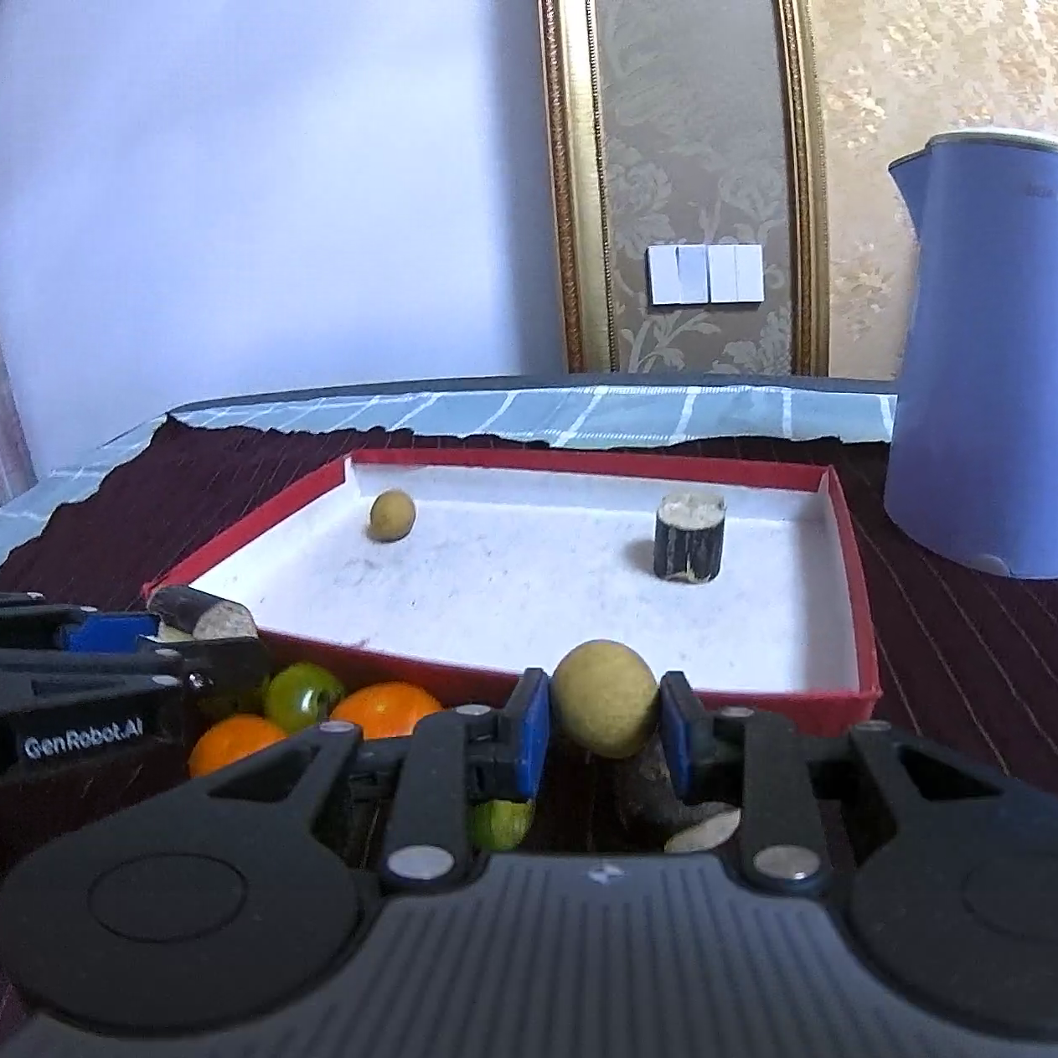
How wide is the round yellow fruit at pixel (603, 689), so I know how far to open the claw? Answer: 2.6 centimeters
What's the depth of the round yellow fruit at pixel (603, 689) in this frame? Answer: 13.4 centimeters
